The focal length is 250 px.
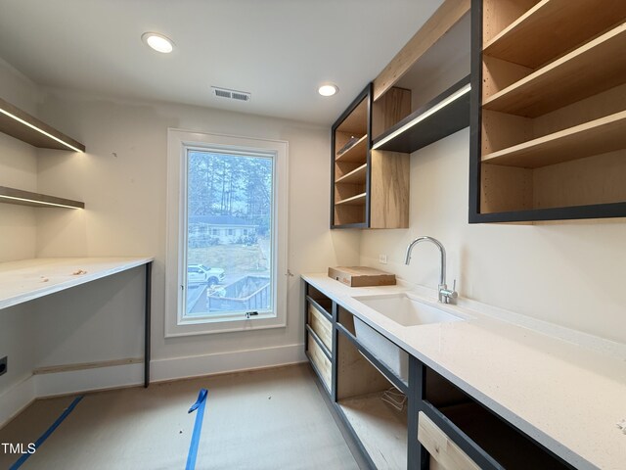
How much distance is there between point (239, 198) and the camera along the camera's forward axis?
2.40 m

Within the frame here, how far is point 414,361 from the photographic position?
2.93 ft

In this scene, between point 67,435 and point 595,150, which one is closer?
point 595,150

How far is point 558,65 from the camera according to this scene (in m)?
0.75

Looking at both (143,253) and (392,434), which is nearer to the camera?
(392,434)

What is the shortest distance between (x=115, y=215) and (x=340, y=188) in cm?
200

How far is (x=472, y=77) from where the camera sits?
40.1 inches

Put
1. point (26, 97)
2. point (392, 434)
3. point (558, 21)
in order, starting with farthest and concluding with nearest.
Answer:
1. point (26, 97)
2. point (392, 434)
3. point (558, 21)

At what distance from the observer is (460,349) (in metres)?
0.87

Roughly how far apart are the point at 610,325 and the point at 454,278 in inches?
25.9

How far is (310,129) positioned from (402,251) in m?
1.50

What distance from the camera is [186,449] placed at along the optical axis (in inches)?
58.6

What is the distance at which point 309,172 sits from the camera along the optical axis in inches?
99.3

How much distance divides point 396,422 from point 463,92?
1838 millimetres

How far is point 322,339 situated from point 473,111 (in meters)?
1.73

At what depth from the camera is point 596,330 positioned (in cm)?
91

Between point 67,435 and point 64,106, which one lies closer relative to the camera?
point 67,435

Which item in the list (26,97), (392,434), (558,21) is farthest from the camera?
(26,97)

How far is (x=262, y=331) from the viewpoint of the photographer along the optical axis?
242 cm

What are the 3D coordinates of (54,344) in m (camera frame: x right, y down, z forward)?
(-2.03, 0.86, 1.96)

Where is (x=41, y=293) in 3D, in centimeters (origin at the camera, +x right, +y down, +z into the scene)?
(-104, 22, 96)

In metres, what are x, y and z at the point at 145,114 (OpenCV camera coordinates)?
(-1.44, -1.04, 2.14)

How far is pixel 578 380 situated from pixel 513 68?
3.76 feet
